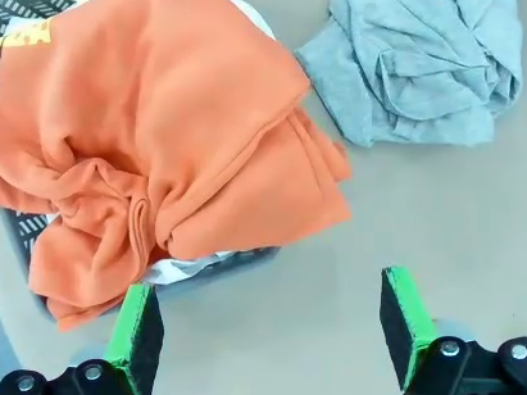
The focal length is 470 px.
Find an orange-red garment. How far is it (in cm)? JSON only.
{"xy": [141, 117], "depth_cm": 30.9}
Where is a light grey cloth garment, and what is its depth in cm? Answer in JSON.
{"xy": [414, 59], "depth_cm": 42.8}
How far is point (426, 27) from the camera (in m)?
0.422
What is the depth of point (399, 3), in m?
0.431
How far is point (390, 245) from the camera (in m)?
0.470
